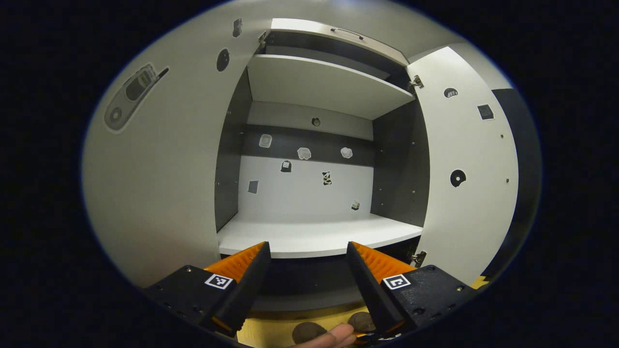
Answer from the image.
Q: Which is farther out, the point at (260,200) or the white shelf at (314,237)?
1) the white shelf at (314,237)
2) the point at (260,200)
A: 2) the point at (260,200)
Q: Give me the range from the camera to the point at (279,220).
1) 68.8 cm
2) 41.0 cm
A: 2) 41.0 cm
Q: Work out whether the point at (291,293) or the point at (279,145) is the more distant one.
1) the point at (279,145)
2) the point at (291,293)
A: 1) the point at (279,145)
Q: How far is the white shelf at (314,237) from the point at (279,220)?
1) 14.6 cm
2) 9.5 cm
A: 1) 14.6 cm
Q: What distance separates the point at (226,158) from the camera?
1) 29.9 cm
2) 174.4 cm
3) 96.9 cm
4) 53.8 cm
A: 1) 29.9 cm
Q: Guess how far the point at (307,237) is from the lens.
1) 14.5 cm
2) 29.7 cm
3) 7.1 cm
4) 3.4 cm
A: 2) 29.7 cm
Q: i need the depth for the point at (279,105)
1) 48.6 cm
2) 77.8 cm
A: 1) 48.6 cm
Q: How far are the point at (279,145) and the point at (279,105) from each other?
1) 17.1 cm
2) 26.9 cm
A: 1) 17.1 cm
